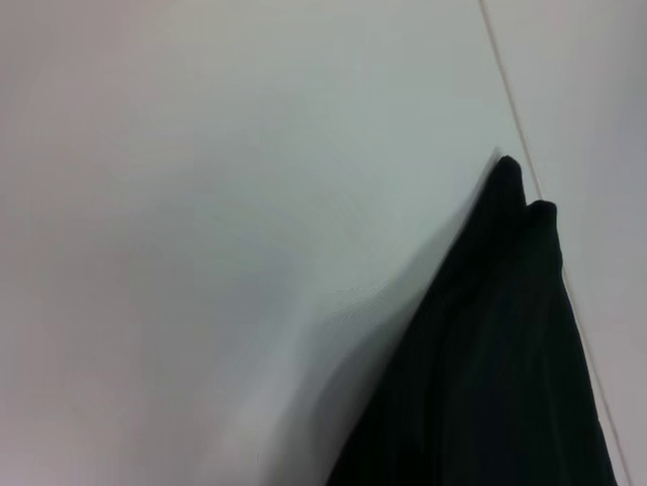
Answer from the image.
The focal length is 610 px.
distance between point (193,63) and point (312,218) (cm)	5.8
point (487,102) distance to camera (cm)	29.9
extra depth of point (381,306) over point (193,63) (cm)	5.9
